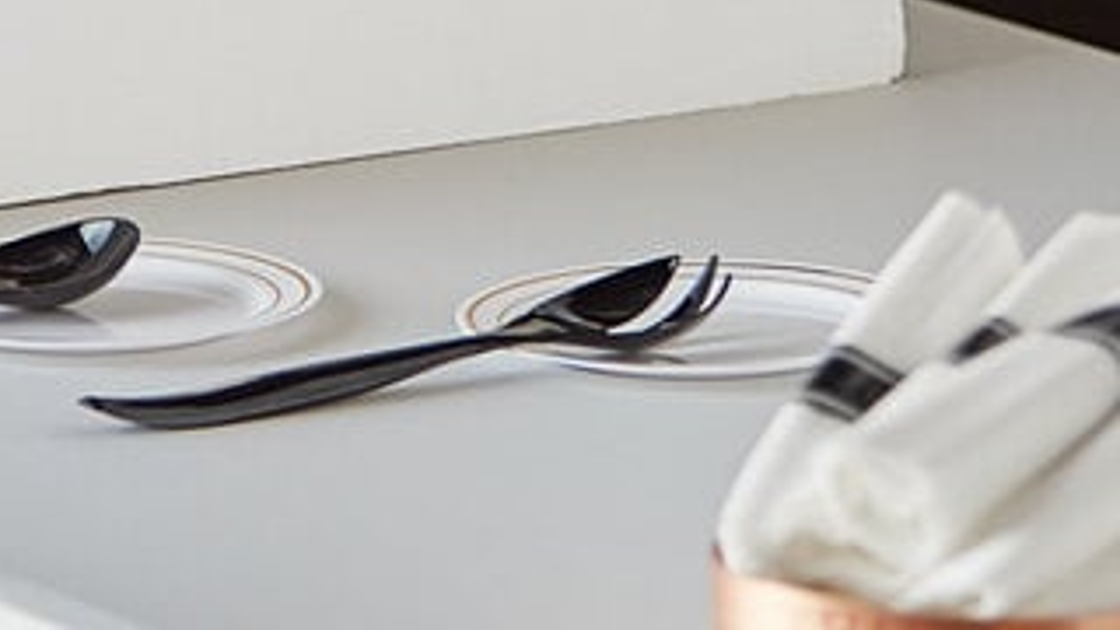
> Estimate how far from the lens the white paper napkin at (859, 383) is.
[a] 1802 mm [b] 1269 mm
[a] 1802 mm
